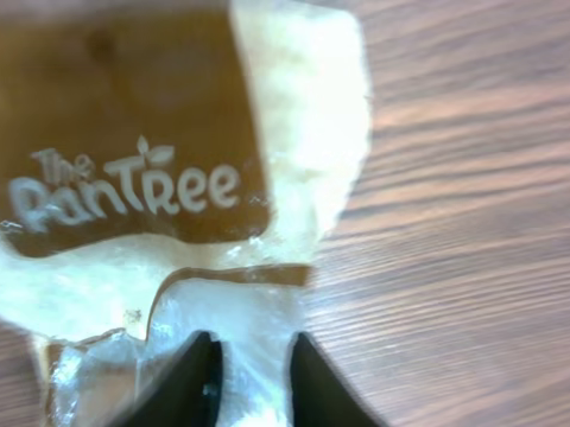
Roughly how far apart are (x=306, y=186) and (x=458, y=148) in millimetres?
64

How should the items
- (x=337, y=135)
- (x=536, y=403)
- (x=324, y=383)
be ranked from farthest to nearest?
(x=536, y=403)
(x=337, y=135)
(x=324, y=383)

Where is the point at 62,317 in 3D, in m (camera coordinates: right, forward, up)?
(-0.087, 0.142, -0.041)

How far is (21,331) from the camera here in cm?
15.2

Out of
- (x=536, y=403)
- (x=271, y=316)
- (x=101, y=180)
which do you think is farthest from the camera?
(x=536, y=403)

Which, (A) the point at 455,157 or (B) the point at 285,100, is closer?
(B) the point at 285,100

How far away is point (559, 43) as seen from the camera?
0.15m

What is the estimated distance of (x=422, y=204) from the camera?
16.8cm

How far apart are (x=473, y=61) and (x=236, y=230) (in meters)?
0.11

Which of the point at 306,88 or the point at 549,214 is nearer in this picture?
the point at 306,88

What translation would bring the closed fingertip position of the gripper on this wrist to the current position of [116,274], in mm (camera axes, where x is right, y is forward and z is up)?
(-53, 44, 11)

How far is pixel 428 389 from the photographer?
0.698ft

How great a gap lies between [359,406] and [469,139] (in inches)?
5.16

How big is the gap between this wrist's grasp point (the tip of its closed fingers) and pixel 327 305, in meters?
0.09

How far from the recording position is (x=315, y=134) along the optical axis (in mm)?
143

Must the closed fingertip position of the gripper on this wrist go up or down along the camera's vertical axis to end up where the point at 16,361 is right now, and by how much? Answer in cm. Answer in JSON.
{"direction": "down", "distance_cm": 3.1}

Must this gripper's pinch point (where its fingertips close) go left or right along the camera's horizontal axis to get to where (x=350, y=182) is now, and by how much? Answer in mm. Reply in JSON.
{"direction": "right", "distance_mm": 36}

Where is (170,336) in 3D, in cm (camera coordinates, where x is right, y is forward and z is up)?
(-4.4, 14.5, -4.7)

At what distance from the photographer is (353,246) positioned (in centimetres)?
16.9

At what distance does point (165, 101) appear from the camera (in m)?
0.12

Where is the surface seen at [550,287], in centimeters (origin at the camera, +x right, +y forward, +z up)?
(12.9, 20.0, -3.6)

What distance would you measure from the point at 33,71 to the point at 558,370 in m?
0.29

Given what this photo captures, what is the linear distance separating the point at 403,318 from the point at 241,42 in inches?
5.63

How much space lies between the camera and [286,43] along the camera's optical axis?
0.13 metres

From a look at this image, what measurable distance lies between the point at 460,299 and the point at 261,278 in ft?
0.33

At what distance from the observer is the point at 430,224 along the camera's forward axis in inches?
6.79

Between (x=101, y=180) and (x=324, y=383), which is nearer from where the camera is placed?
(x=324, y=383)
